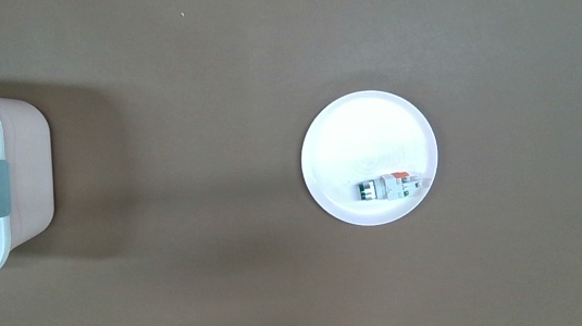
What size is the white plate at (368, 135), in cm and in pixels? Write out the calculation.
Actual size ≈ 18.5 cm
Opposite edges: (321, 206), (417, 110)
Size in pixels = √((417 − 321)² + (206 − 110)²) = 136 px
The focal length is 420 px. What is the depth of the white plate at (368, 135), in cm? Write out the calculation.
Depth = focal length × actual size ÷ size in pixels = 420 × 18.5 ÷ 136 = 57.1 cm
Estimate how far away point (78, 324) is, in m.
0.66
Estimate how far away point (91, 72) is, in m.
0.59
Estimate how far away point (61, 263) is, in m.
0.64
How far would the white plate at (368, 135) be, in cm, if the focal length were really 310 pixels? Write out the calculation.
Depth = focal length × actual size ÷ size in pixels = 310 × 18.5 ÷ 136 = 42.2 cm
